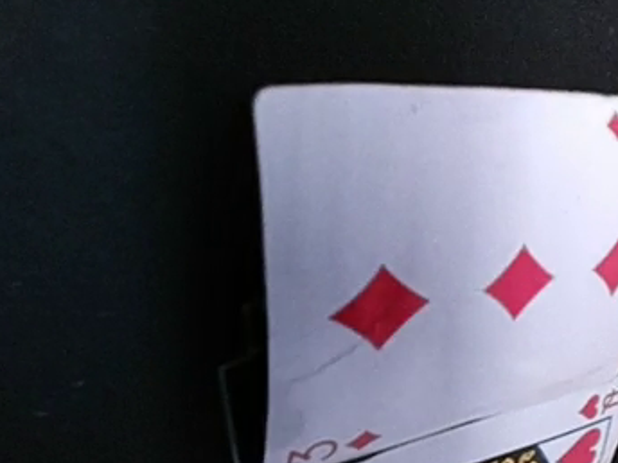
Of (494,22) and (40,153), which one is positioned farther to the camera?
(494,22)

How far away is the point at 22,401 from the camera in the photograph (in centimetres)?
7.0

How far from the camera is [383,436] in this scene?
9.7cm

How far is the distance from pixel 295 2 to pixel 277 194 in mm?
24

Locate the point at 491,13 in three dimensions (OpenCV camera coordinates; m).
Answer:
(0.027, -0.033, 0.085)

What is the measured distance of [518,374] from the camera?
0.106 meters

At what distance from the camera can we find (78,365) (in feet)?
0.238

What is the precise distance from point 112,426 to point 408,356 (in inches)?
1.81

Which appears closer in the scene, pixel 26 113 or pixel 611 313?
pixel 26 113

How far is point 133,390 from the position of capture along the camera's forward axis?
0.252 ft

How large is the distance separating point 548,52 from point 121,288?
0.243 feet

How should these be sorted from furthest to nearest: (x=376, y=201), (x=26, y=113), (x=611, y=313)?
(x=611, y=313), (x=376, y=201), (x=26, y=113)

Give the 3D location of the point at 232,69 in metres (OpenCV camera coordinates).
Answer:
(-0.009, -0.019, 0.071)

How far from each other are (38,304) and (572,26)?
0.091 metres

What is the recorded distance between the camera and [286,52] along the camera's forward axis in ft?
0.240

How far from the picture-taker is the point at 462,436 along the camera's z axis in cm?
10.6

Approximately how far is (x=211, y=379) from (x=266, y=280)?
16 millimetres

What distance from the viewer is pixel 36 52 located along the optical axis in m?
0.061

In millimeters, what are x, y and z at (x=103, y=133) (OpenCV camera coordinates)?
(-23, -12, 67)

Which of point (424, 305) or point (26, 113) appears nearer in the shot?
point (26, 113)

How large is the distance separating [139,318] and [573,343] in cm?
8.3

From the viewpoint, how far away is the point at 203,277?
7.7cm

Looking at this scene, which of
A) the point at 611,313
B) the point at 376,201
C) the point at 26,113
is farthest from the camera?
the point at 611,313
